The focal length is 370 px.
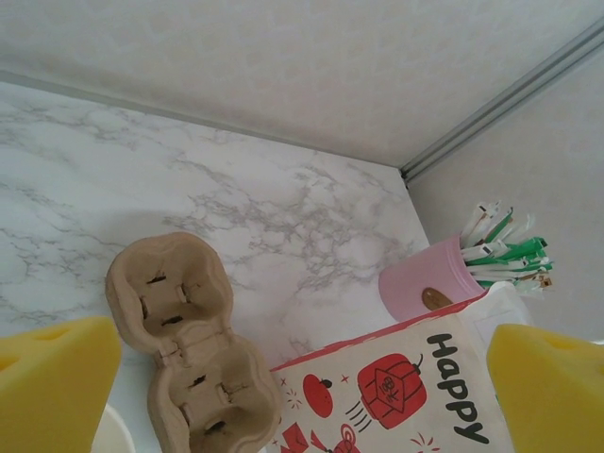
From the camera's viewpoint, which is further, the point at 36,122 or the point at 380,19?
the point at 380,19

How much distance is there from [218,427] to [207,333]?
88 millimetres

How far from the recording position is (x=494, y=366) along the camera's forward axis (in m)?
0.09

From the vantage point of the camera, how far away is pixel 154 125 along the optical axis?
19.79 inches

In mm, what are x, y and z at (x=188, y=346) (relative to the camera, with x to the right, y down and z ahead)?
(-99, 107, 323)

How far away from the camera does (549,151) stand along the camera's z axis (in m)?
0.68

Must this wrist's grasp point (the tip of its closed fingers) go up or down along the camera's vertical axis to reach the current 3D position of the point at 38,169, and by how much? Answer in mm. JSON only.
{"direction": "up", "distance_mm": 88}

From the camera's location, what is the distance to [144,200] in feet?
1.45

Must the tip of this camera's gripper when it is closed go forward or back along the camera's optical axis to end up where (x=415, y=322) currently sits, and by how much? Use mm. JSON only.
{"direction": "forward", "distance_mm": 164}

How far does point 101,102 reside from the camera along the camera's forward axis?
47.3 centimetres

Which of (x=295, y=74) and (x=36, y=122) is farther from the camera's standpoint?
(x=295, y=74)

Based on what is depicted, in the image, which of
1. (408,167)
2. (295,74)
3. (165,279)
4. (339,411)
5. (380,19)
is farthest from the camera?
(408,167)

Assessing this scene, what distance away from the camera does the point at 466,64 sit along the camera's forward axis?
0.62 metres

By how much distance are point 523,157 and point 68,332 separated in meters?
0.81

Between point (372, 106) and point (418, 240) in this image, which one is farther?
point (418, 240)

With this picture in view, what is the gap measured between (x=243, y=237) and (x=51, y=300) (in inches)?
9.12

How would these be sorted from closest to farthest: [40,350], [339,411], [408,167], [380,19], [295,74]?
1. [40,350]
2. [339,411]
3. [380,19]
4. [295,74]
5. [408,167]

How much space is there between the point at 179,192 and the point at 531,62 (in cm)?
65.2

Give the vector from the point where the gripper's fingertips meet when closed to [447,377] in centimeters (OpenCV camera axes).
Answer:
(9.4, 6.8, 14.1)

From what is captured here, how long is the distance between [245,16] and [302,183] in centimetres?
27.0

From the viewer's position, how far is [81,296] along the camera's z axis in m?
0.35

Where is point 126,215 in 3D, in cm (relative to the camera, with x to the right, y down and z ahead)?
(-19.9, -1.1, 42.1)

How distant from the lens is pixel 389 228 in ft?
2.35

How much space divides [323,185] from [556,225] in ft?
1.41

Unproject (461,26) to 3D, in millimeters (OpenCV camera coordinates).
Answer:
(237, -291, 538)

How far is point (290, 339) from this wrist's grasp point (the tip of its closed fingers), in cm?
39.3

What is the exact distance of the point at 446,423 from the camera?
0.777 ft
